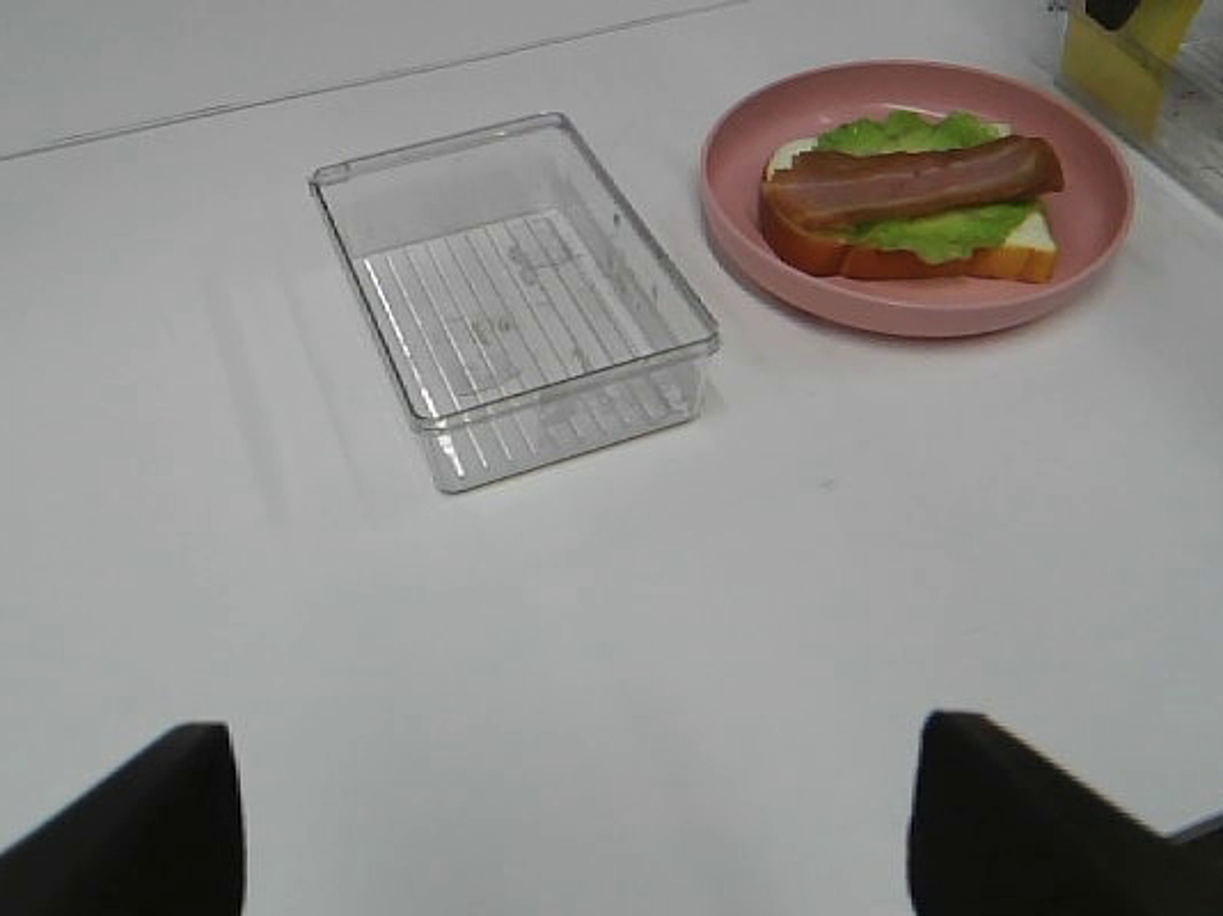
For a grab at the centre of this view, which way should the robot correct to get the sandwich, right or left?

Right

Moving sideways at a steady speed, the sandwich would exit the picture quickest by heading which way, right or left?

Right

